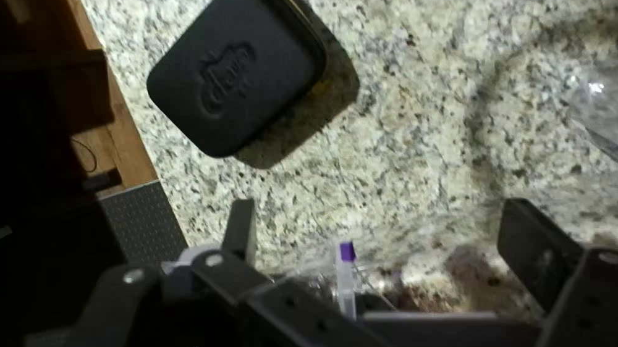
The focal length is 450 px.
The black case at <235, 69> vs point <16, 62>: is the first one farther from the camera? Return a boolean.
False
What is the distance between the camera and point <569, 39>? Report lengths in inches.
Around 13.7 in.
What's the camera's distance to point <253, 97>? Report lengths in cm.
Around 39.9 cm.
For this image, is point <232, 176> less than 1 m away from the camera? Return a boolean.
True
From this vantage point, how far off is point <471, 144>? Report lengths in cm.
Around 39.1 cm.
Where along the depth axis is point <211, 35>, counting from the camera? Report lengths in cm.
Around 39.1 cm.
